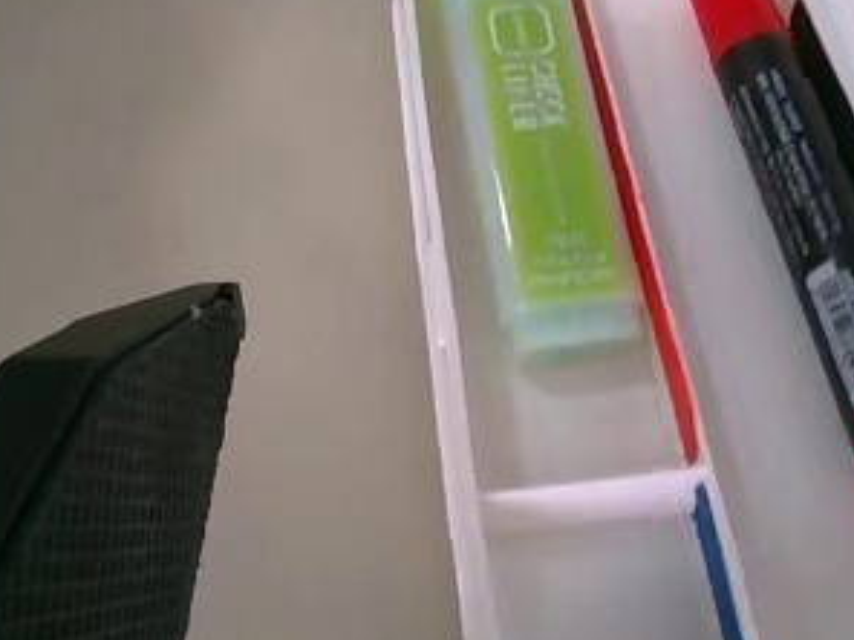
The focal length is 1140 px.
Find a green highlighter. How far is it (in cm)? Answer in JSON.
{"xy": [564, 272], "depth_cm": 19.6}
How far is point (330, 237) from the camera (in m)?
0.220
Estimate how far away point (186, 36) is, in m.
0.247
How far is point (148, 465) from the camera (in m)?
0.080
